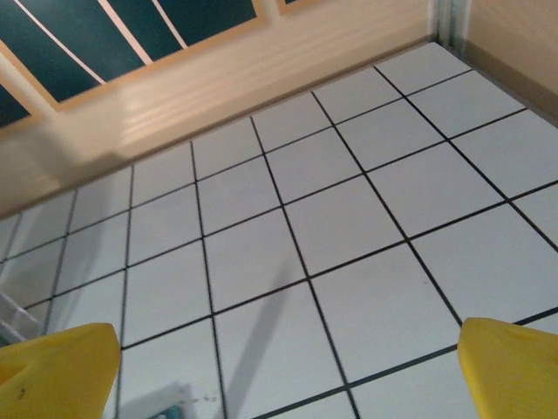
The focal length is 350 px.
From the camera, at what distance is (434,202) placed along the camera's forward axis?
34.0 centimetres

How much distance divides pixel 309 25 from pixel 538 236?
0.396 meters

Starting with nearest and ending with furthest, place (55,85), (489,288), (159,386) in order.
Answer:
(489,288) → (159,386) → (55,85)

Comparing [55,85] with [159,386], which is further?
[55,85]

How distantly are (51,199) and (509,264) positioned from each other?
0.647m

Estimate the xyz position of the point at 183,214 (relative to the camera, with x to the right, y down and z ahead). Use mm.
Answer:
(-120, 2, 435)

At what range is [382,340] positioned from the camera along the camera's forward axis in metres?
0.275

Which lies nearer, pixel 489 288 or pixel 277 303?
pixel 489 288

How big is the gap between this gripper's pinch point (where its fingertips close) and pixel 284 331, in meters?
0.222

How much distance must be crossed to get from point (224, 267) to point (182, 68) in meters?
0.306

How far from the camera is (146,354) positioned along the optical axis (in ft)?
1.076

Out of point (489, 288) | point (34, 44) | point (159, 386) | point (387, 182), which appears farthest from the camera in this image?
point (34, 44)

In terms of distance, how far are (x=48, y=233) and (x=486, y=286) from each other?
1.800 feet

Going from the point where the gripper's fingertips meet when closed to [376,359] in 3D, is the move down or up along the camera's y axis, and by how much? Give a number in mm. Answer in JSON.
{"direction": "down", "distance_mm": 80}

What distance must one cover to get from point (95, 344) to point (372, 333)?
0.241 m

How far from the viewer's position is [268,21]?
18.82 inches

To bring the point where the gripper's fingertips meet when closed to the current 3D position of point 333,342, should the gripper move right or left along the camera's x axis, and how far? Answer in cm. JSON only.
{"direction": "right", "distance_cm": 4.3}

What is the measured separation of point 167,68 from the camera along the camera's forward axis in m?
0.490

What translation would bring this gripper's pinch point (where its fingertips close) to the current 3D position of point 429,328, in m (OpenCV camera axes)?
(0.117, 0.057, 0.177)

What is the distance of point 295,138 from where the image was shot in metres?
0.464

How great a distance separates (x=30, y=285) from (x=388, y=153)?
0.475 m

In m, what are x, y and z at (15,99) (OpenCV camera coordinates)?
(-0.363, -0.157, 0.470)

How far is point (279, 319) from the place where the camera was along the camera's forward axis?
311mm

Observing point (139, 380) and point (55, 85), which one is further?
point (55, 85)

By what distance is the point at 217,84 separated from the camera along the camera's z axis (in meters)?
0.522

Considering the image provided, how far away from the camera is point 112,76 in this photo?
48.0 cm

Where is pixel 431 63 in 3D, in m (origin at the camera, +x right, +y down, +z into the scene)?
(0.213, -0.209, 0.478)
